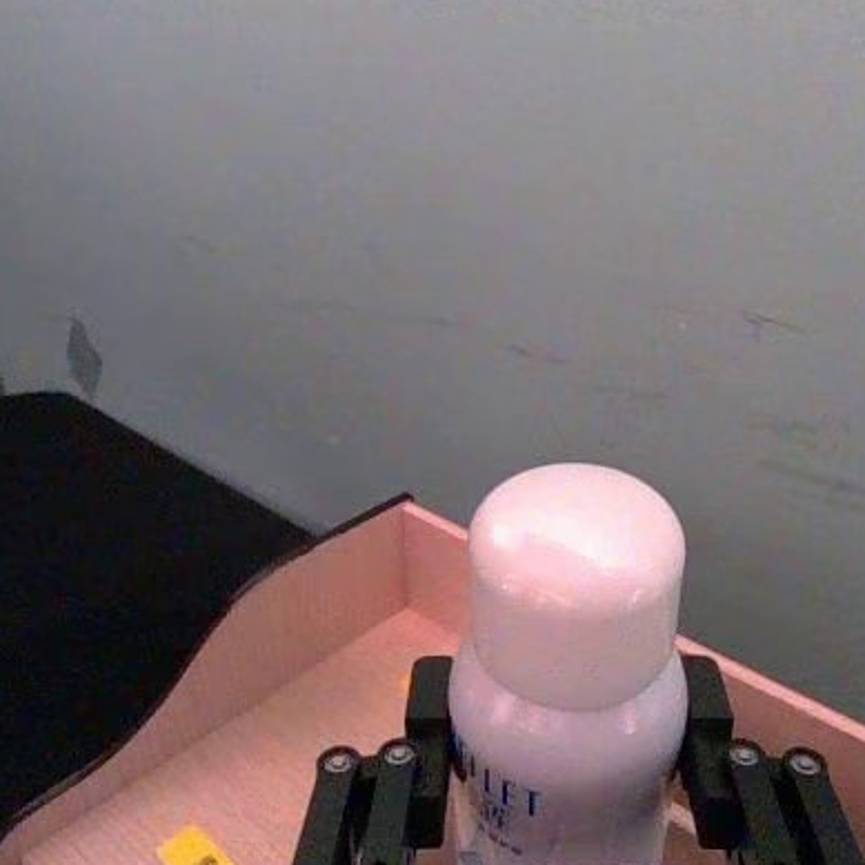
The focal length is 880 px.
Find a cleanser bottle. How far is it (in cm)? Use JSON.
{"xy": [565, 679], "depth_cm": 13.1}
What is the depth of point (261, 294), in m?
0.551
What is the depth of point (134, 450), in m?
0.702
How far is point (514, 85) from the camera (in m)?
0.373
